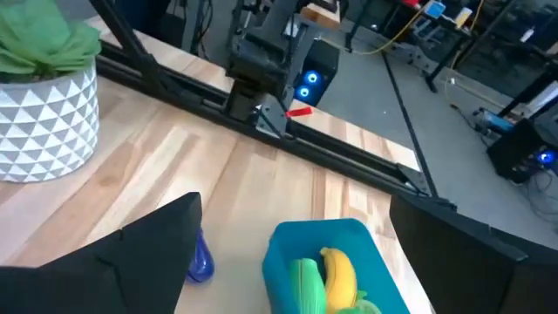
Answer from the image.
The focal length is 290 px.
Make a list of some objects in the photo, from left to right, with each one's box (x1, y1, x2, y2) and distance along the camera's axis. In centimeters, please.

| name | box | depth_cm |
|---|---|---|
| potted green succulent | [0, 0, 100, 182] | 25.6 |
| blue glossy object | [187, 229, 214, 283] | 28.3 |
| teal plastic bin | [262, 219, 409, 314] | 33.7 |
| black computer tower | [295, 40, 339, 106] | 188.2 |
| yellow toy banana | [320, 248, 357, 314] | 31.1 |
| blue glossy object | [483, 109, 514, 133] | 353.4 |
| black computer tower | [487, 119, 558, 183] | 281.2 |

